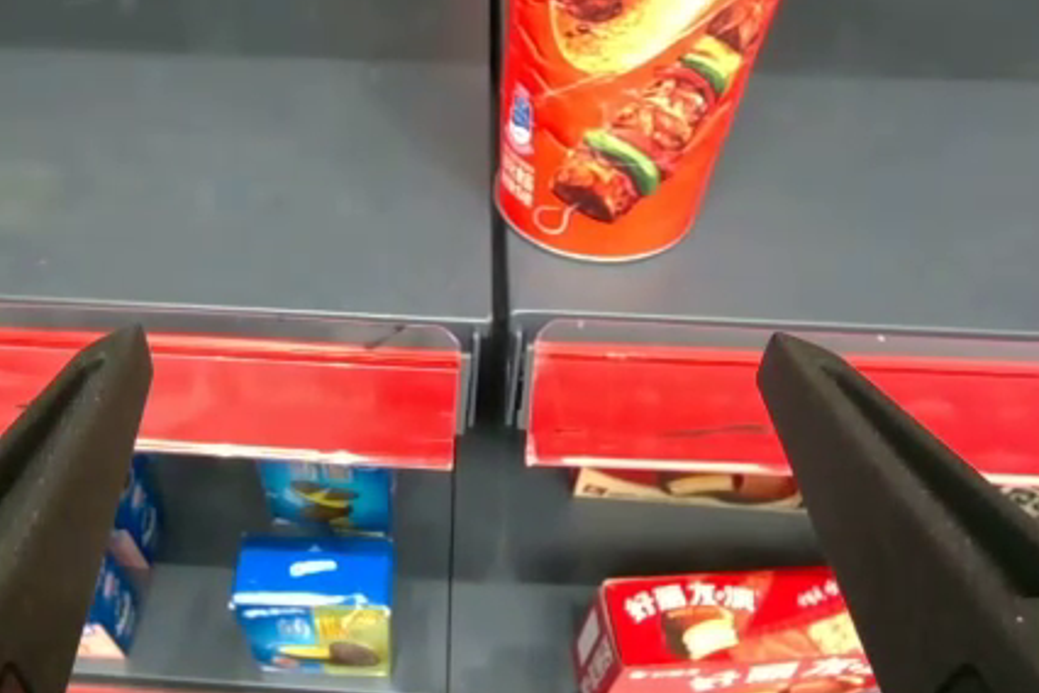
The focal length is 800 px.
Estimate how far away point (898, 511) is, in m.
0.090
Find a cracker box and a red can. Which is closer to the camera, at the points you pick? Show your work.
Cracker box: at (713, 640), depth ≈ 43.6 cm
Red can: at (637, 28), depth ≈ 19.0 cm
Depths: 19.0 < 43.6
Closer: red can
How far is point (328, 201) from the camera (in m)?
0.267
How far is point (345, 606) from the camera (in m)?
0.425
